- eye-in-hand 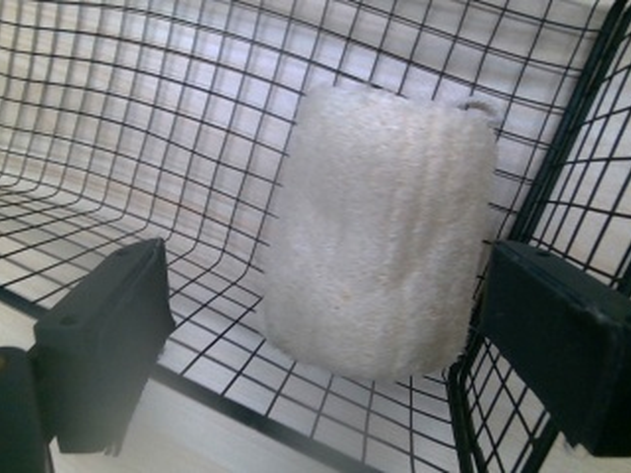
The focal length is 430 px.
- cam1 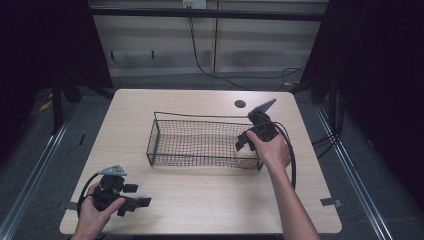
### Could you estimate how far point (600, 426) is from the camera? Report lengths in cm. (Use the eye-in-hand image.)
6.6

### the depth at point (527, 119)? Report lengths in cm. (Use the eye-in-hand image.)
15.6

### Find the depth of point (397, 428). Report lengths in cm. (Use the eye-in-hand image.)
18.3

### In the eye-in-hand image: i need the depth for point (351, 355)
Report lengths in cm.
11.4

